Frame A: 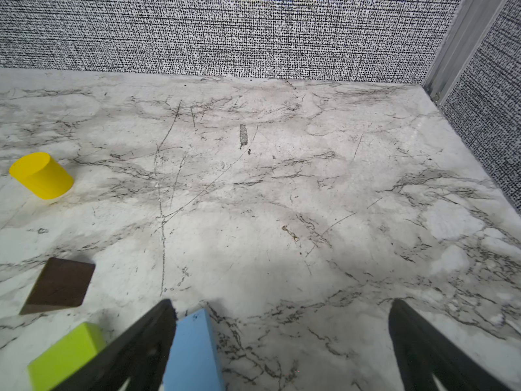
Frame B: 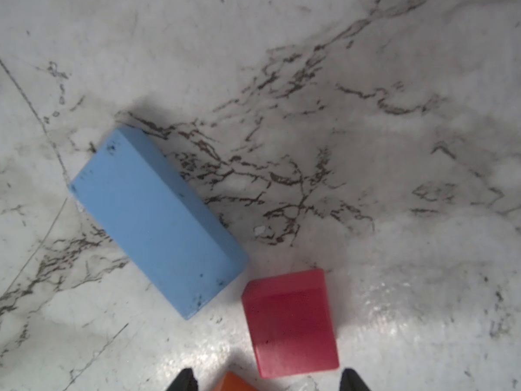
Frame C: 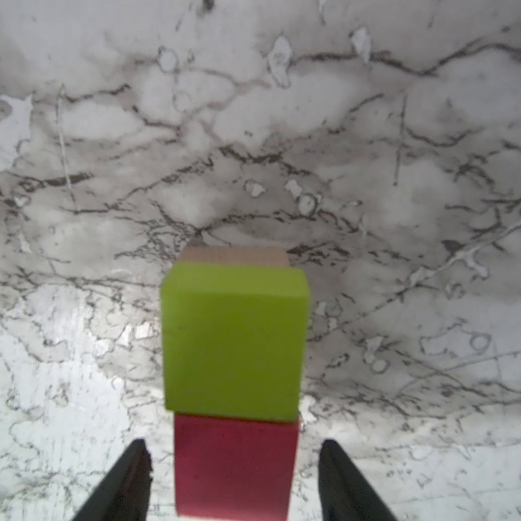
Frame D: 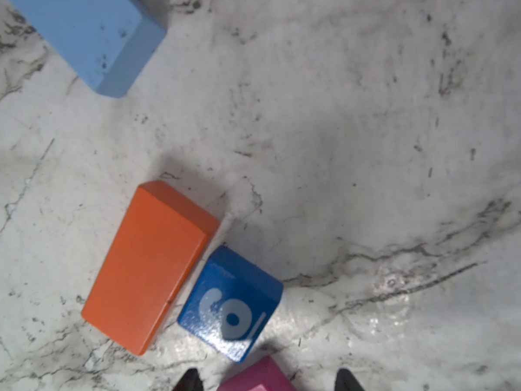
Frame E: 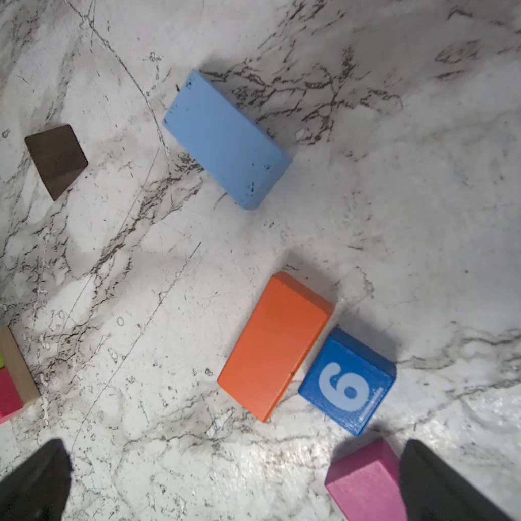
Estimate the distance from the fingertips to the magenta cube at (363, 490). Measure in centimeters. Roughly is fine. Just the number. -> 8
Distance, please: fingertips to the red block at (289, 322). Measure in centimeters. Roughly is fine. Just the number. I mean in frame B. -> 2
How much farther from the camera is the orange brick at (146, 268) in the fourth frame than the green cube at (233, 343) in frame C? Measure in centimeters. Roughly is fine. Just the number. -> 4
